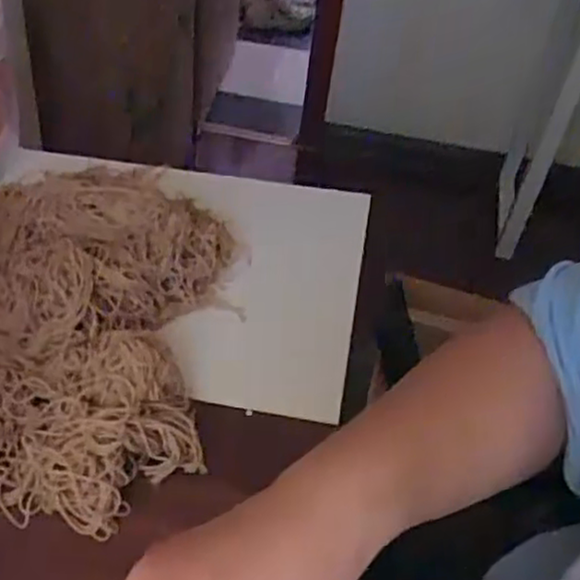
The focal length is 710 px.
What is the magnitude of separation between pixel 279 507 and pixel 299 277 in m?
0.455

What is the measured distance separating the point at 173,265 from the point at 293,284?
0.137 metres

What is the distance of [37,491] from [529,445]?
1.059 feet

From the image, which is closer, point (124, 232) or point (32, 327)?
point (32, 327)

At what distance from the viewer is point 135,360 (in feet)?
1.692

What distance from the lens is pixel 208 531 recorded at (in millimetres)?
280

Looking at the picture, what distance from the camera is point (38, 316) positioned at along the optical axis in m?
0.561

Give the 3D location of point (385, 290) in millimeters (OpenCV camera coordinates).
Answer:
(99, 0, 746)

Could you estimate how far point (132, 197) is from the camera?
636 millimetres

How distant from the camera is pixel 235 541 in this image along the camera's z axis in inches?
10.64

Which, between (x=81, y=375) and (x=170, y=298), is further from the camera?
(x=170, y=298)

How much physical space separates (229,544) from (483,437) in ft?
0.473

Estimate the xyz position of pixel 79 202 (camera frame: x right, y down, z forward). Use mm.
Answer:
(-188, -78, 625)

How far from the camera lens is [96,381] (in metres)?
0.517

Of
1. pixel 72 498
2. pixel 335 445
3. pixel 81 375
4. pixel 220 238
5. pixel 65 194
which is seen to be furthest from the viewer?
pixel 220 238

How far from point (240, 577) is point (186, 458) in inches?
10.60

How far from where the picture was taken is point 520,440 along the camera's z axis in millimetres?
369

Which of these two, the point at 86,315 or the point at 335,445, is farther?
the point at 86,315

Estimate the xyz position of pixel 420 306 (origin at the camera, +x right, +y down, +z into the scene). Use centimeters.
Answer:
(13.6, 1.8, 75.8)

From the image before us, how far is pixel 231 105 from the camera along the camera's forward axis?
7.497ft

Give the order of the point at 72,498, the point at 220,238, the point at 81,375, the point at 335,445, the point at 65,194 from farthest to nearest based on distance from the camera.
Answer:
1. the point at 220,238
2. the point at 65,194
3. the point at 81,375
4. the point at 72,498
5. the point at 335,445

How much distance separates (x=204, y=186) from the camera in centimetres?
84.7

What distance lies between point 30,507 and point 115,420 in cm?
8.5
